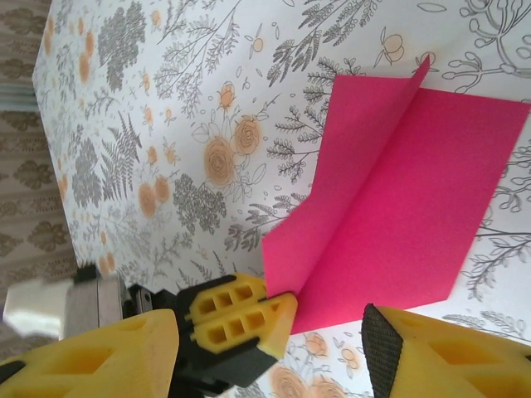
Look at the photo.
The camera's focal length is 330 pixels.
The forward distance from the fingertips along the gripper's pointing direction to the paper @ <384, 228> is 86mm.
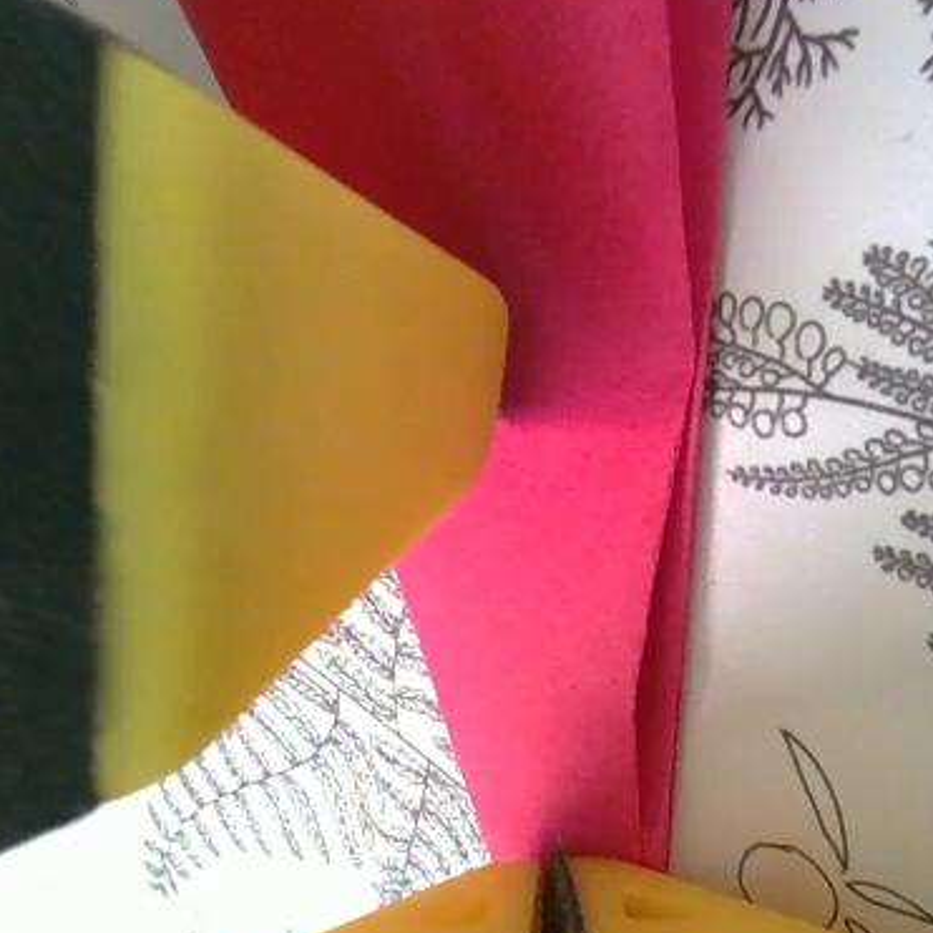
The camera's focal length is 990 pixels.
The forward distance from the fingertips along the gripper's pointing direction to the pink sheet @ <486, 76> is 13mm.
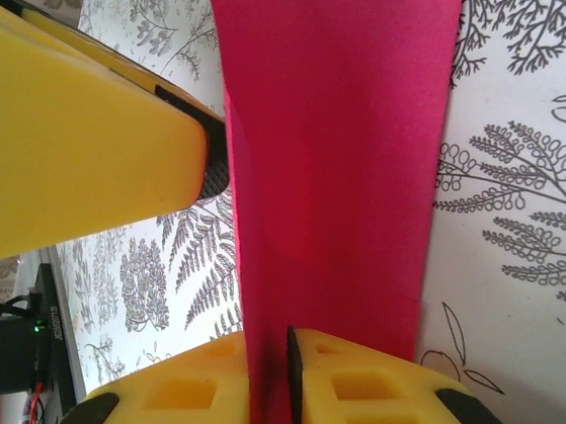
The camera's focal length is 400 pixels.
The forward distance from the fingertips along the gripper's pointing direction to the pink sheet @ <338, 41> is 37mm.
